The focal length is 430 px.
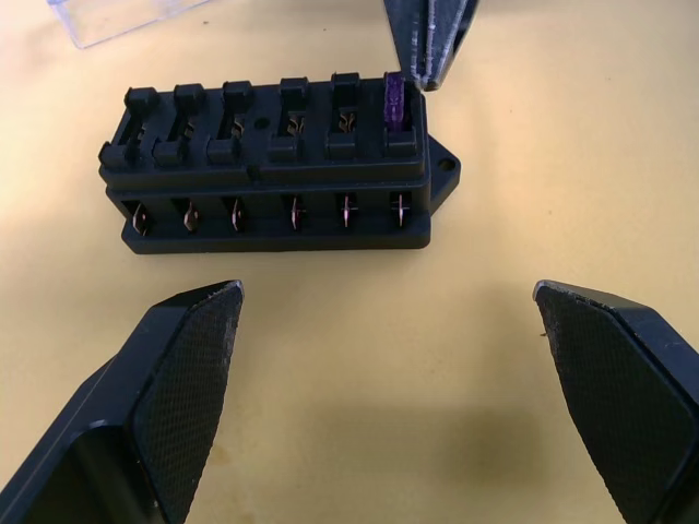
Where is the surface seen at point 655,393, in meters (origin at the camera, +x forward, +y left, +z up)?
(0.062, -0.045, -0.020)

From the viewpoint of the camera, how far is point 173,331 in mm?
69

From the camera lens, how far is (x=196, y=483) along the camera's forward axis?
73mm

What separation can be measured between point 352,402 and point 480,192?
0.248 ft

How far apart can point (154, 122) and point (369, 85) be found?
0.211ft

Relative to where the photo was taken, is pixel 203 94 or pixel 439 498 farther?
pixel 203 94

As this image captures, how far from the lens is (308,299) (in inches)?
4.86

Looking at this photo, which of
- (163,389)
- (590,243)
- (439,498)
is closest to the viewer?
(163,389)

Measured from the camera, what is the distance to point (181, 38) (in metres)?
0.20

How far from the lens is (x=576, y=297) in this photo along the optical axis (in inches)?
3.31

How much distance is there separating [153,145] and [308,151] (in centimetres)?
4.5

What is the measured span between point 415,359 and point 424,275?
2.5cm

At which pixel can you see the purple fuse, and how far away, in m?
(395, 104), 0.109 m

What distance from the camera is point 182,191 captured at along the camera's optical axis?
12.0 cm

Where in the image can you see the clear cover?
(115, 16)

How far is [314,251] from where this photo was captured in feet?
0.44

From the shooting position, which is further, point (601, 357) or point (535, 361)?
point (535, 361)

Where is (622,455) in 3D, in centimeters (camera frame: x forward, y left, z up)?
(6.9, -4.5, -3.3)

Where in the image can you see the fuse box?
(279, 168)

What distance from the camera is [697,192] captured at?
0.13m
